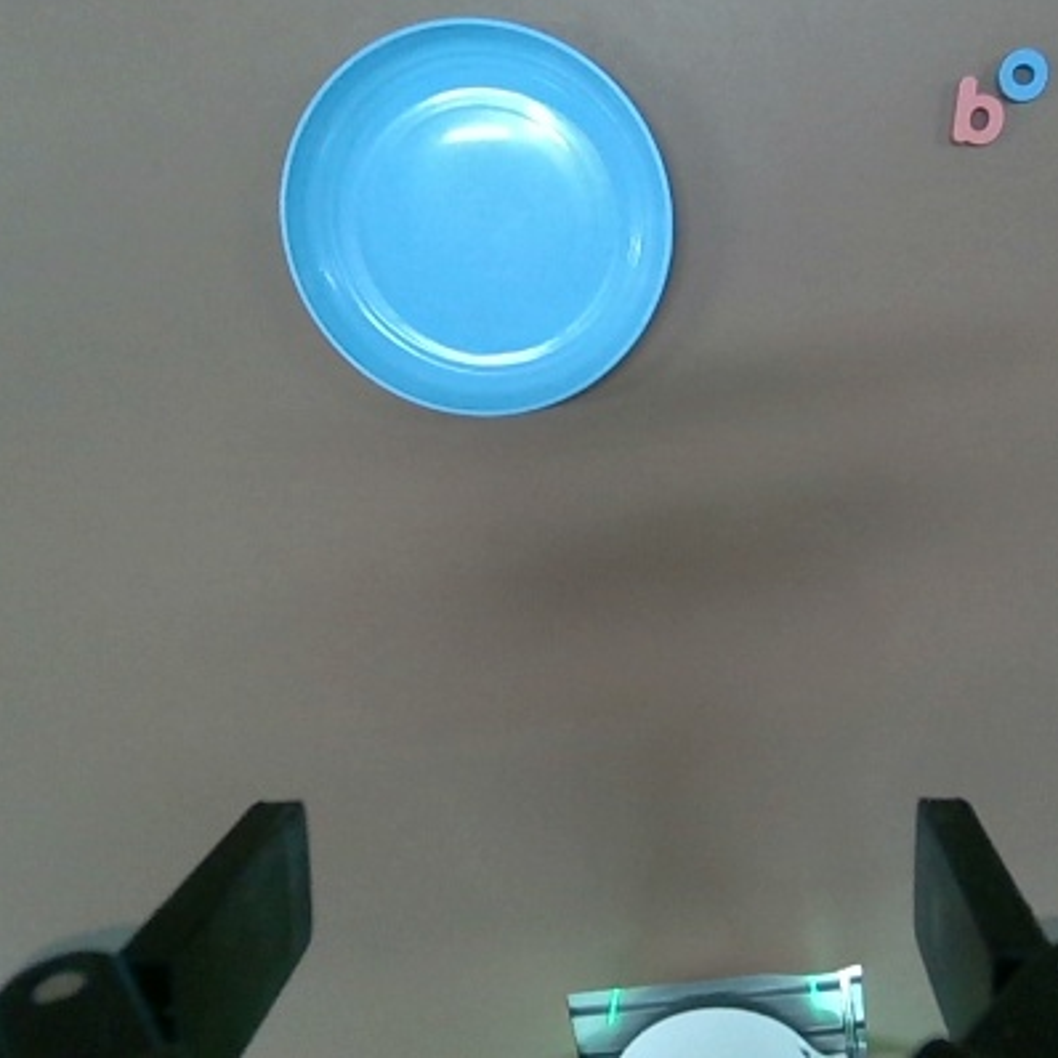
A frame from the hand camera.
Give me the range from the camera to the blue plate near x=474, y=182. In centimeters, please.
The camera is separated from the blue plate near x=474, y=182 by 53.1 cm.
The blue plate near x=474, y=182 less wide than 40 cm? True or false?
True.
